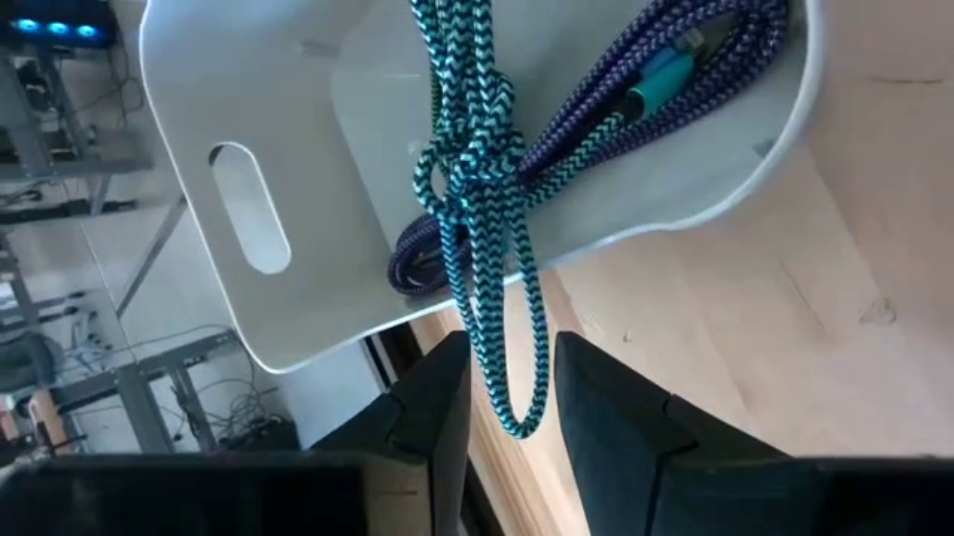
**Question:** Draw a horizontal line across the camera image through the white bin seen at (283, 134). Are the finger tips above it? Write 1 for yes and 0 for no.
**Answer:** 0.

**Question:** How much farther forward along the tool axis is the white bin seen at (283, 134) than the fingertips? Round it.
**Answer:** Still 0.12 m.

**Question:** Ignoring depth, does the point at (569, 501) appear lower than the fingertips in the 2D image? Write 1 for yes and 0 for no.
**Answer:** 1.

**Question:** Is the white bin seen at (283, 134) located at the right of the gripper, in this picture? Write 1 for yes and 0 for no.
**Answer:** 0

